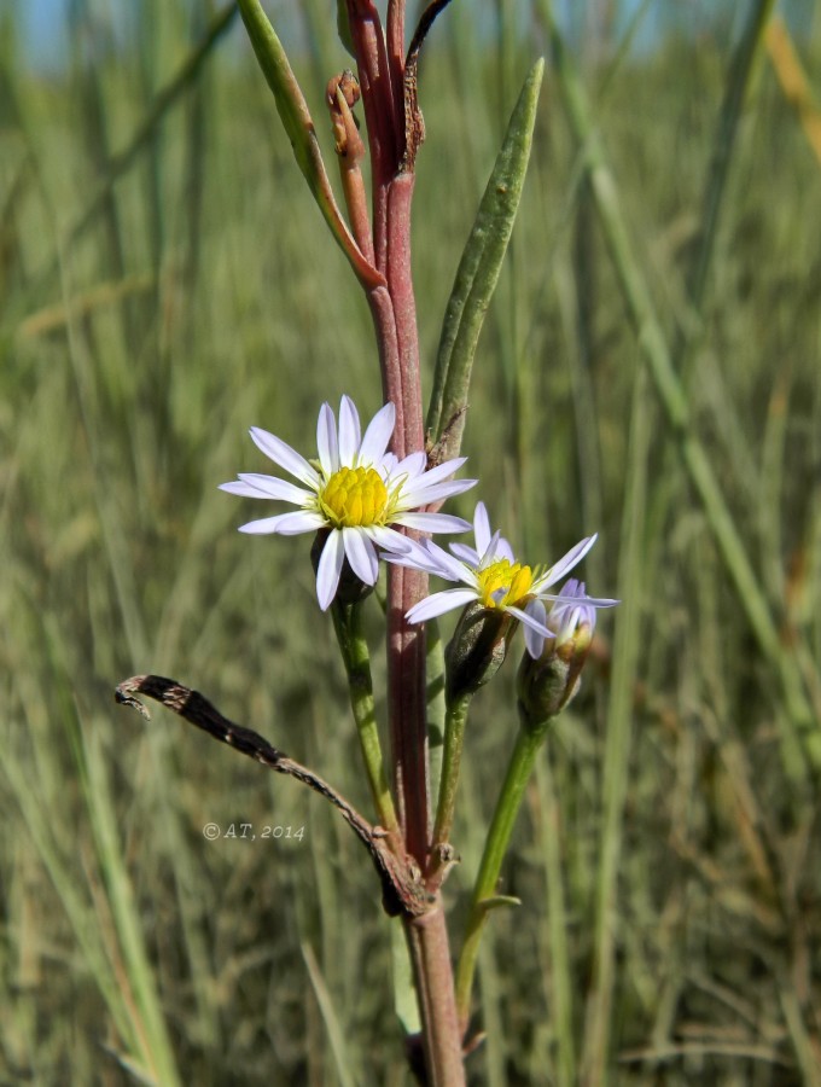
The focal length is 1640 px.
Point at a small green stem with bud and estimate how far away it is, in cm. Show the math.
Position in the image: (495, 854)
Edge pixels: (461, 1026), (531, 724)
Span in the image = sqrt((531 - 461)^2 + (1026 - 724)^2) = 310 px
True span ≈ 2.4 cm
Depth = focal length * true span / span in the image = 1640 * 2.4 / 310 = 12.7 cm
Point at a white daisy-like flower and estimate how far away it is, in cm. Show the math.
Position in the image: (350, 493)
Edge pixels: (222, 486), (471, 486)
Span in the image = 471 - 222 = 249 px
True span ≈ 1.8 cm
Depth = focal length * true span / span in the image = 1640 * 1.8 / 249 = 11.9 cm
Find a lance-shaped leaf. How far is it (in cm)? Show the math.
Position in the image: (482, 274)
Edge pixels: (438, 459), (540, 60)
Span in the image = sqrt((540 - 438)^2 + (459 - 60)^2) = 412 px
True span ≈ 3.1 cm
Depth = focal length * true span / span in the image = 1640 * 3.1 / 412 = 12.3 cm
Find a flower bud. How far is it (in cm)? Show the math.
Position in the image: (557, 658)
Edge pixels: (530, 727), (583, 583)
Span in the image = sqrt((583 - 530)^2 + (727 - 583)^2) = 153 px
True span ≈ 1.2 cm
Depth = focal length * true span / span in the image = 1640 * 1.2 / 153 = 12.9 cm
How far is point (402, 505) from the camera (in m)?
0.121
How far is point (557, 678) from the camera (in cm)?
12.6
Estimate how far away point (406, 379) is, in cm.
11.8
